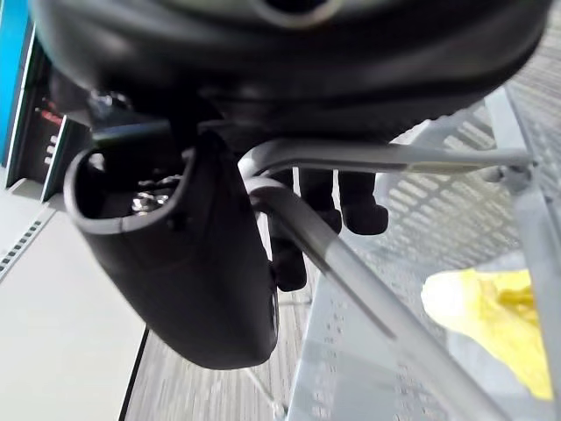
the surface at 425,260 z-depth = 14 inches
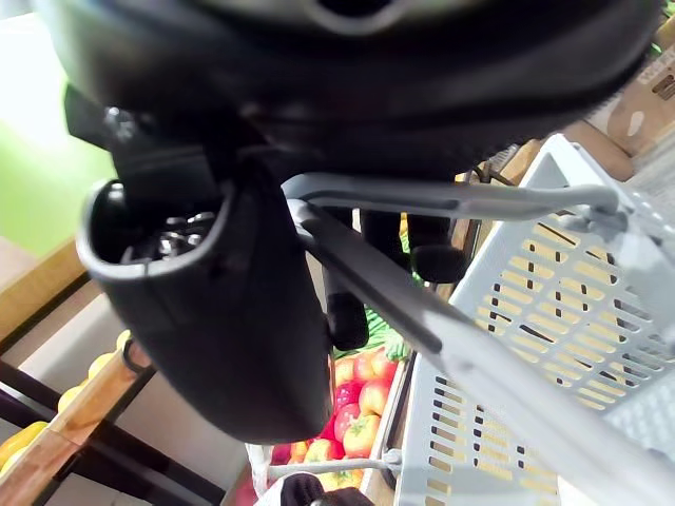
the surface at 541,348 z-depth = 11 inches
